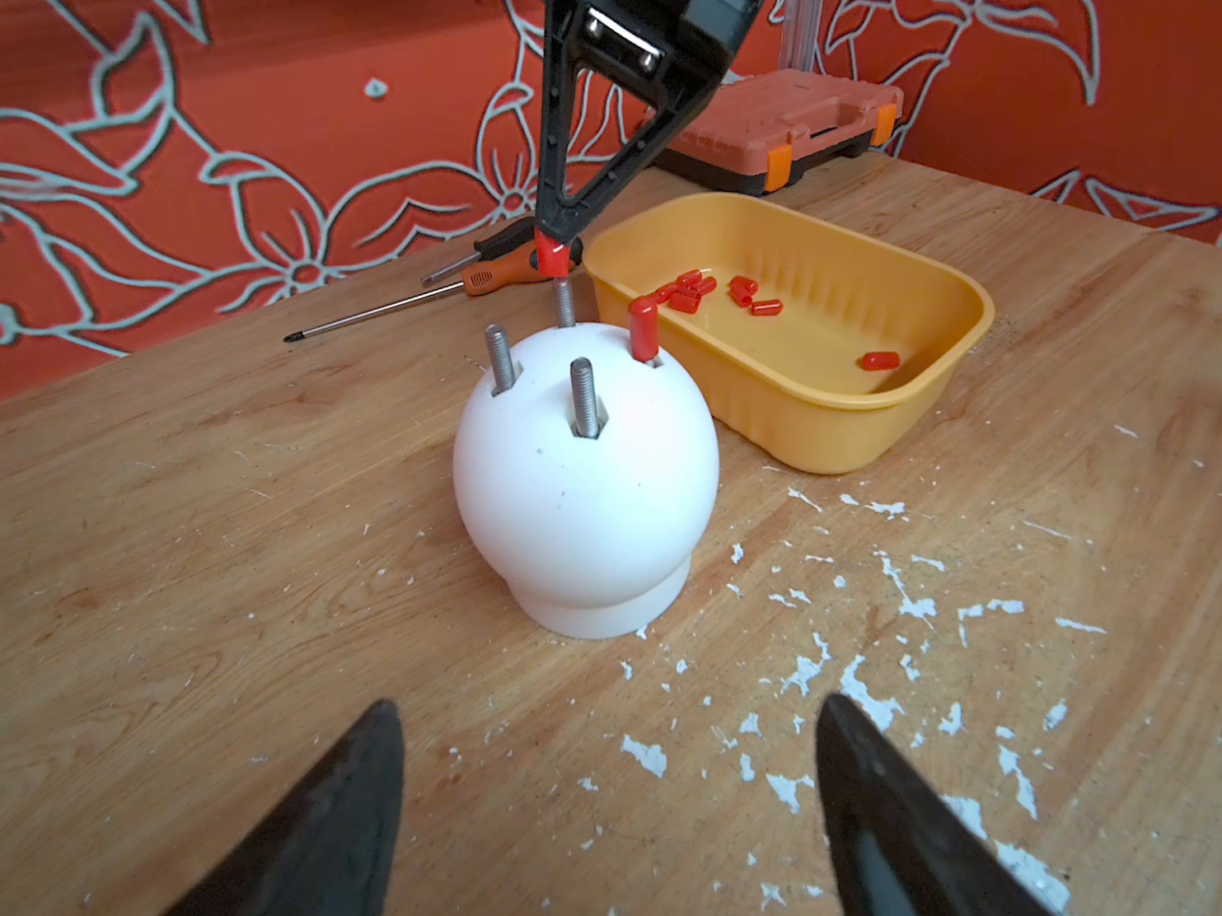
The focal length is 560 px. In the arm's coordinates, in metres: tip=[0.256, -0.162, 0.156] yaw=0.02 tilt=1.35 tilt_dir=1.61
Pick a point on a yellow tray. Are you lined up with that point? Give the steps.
Yellow tray: pixel (865, 296)
Where the gripper would land if lowered vertically: below the picture
Error right in the picture ≈ 0.183 m
Error up in the picture ≈ 0.319 m
Picture right, in the arm's axes = (cos(yaw), sin(yaw)) = (cos(0.02), sin(0.02)) = (1.000, 0.020)
Picture up, in the arm's axes = (-sin(yaw), cos(yaw)) = (-0.020, 1.000)
Move = error right · picture right + error up · picture up = 0.183 · (1.000, 0.020) + 0.319 · (-0.020, 1.000) = (0.177, 0.323) m
Goal = tip + move = (0.256, -0.162) + (0.177, 0.323) = (0.433, 0.161) m
Distance to move = √(0.177² + 0.323²) = 0.368 m
Lined up (within 0.02 m)? 0.368 ≥ 0.02, so no
